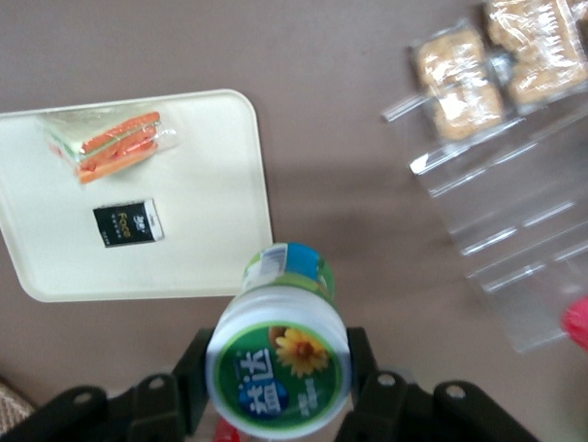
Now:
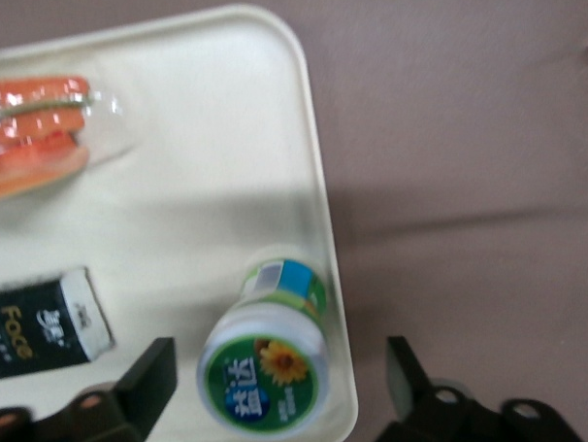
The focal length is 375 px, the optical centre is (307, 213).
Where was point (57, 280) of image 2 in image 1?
[142, 203]
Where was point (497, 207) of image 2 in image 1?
[342, 184]
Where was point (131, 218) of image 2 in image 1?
[175, 177]
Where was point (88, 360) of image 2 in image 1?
[154, 240]
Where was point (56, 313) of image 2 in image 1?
[142, 217]
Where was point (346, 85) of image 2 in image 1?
[275, 124]
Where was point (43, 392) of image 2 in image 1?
[128, 258]
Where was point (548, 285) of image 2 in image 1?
[366, 222]
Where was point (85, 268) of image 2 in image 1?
[152, 199]
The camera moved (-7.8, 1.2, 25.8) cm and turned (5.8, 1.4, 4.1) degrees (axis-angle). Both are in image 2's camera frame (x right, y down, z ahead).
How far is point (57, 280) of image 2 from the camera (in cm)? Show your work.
Match in image 1: (142, 203)
Lens distortion: small
Corrected for the turn = (142, 203) rotated by (-5.8, -1.4, -4.1) degrees = (131, 253)
Shift in x = 131 − 57 = 74 px
Pixels from centre = 131 − 307 = -176 px
Depth = (focal length × move right − pixels from centre × move ahead) ÷ shift = (375 × (-7.8) − (-176) × 25.8) ÷ 74 = (-2925 − (-4540.8)) ÷ 74 = 1615.8 ÷ 74 = 21.8 cm
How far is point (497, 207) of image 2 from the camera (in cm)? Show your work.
Match in image 1: (342, 184)
Lens distortion: small
Corrected for the turn = (342, 184) rotated by (-5.8, -1.4, -4.1) degrees = (332, 220)
Shift in x = 332 − 497 = -165 px
Pixels from centre = 332 − 307 = 25 px
Depth = (focal length × move right − pixels from centre × move ahead) ÷ shift = (375 × (-7.8) − 25 × 25.8) ÷ (-165) = (-2925 − 645) ÷ (-165) = -3570 ÷ (-165) = 21.6 cm
